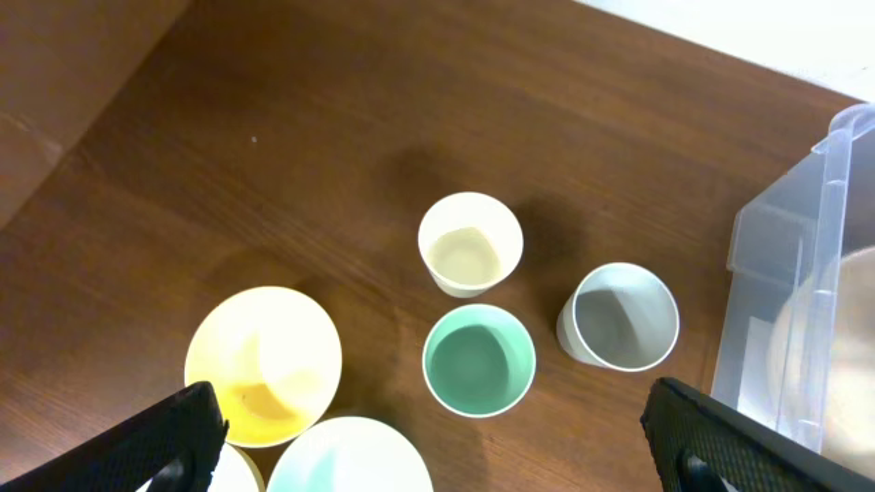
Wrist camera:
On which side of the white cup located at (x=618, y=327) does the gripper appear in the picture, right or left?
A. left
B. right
A
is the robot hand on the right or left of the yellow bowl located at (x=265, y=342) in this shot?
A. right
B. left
A
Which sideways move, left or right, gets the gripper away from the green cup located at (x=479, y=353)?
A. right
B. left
B
